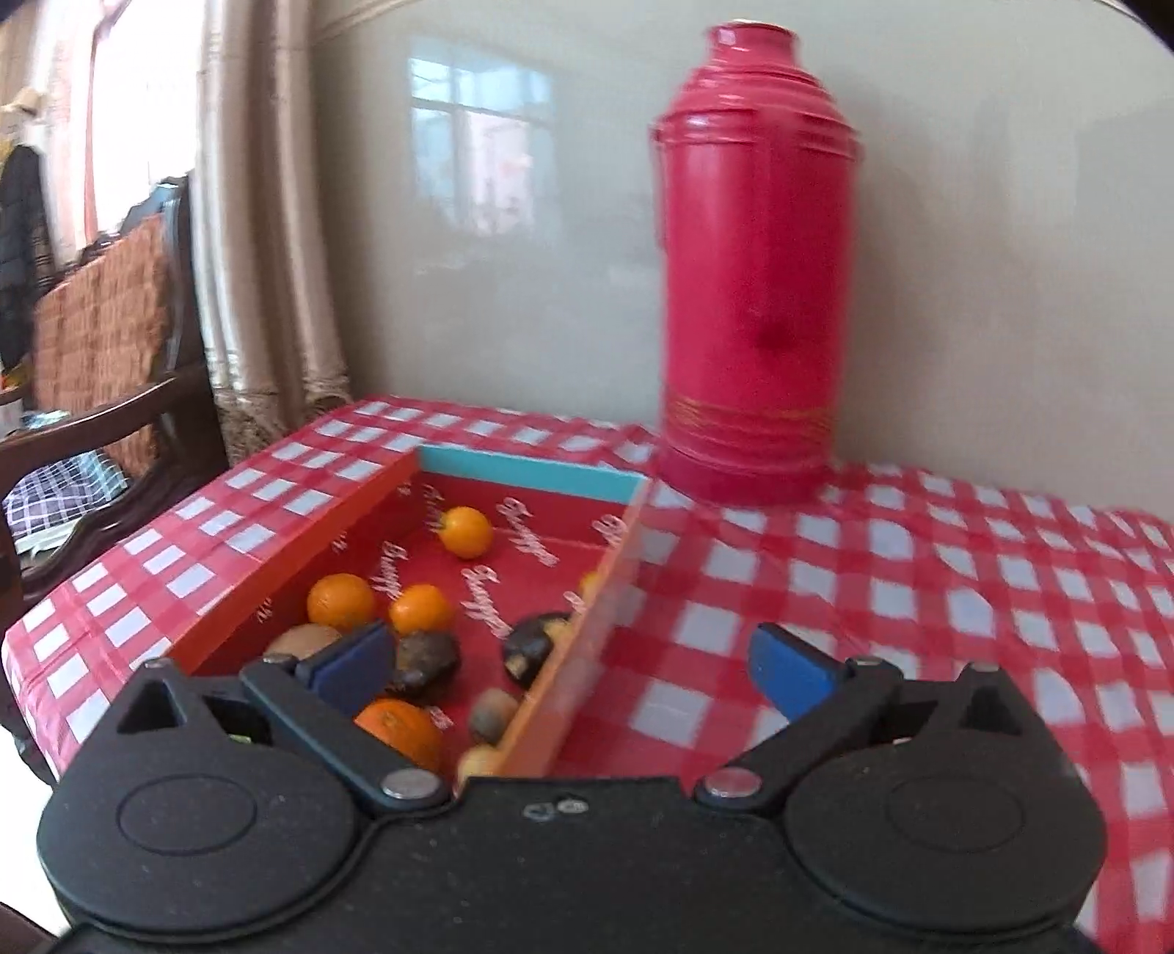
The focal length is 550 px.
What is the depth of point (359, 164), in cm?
55.3
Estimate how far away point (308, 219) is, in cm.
54.7
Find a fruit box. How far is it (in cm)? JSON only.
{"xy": [564, 521], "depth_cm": 35.0}
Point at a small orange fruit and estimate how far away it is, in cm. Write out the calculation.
Location: (467, 531)
Endpoints: (445, 512), (485, 551)
Apparent size = √((485 − 445)² + (551 − 512)²) = 56 px
Physical size ≈ 3.6 cm
Distance from the camera = focal length × physical size / apparent size = 550 × 3.6 / 56 = 35.4 cm
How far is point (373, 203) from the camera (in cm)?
57.0
